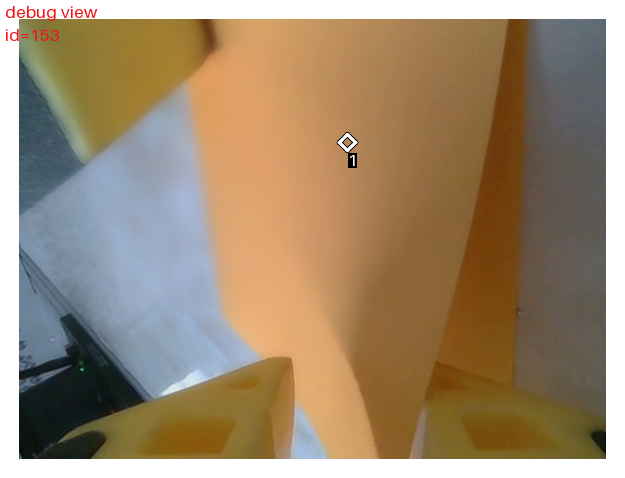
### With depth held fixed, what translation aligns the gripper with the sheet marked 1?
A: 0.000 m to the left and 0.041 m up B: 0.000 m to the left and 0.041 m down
A: 0.000 m to the left and 0.041 m up

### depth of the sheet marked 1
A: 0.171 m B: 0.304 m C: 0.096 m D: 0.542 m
C: 0.096 m

